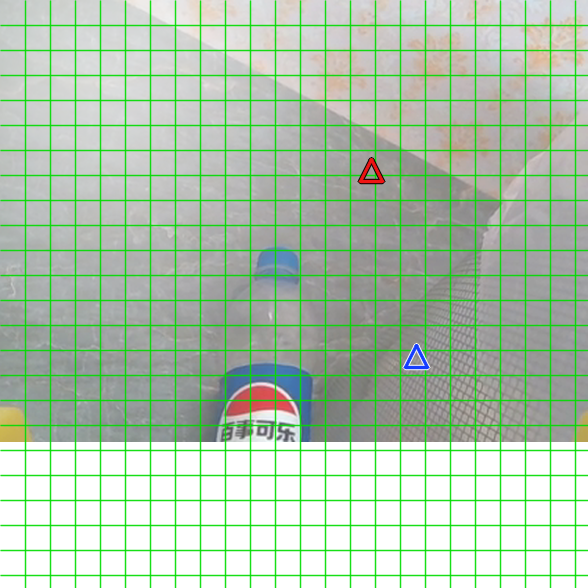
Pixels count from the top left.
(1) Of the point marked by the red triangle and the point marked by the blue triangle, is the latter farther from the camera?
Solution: No
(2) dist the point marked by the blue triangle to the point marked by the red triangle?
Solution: ~300 mm
